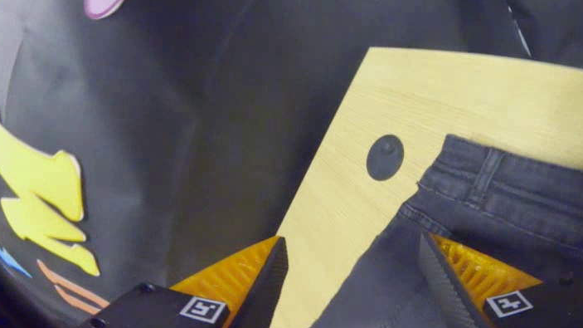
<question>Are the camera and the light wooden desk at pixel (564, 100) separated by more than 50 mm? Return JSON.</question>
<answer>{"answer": true}</answer>
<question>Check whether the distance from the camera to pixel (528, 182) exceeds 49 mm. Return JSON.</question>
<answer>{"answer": true}</answer>
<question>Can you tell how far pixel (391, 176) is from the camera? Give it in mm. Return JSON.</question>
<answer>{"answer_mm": 268}</answer>
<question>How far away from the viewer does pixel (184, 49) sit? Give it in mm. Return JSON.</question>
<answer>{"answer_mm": 304}</answer>
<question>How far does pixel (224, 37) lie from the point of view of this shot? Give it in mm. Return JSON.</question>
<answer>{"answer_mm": 317}</answer>
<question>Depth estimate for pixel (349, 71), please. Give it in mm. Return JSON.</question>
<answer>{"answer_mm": 392}</answer>
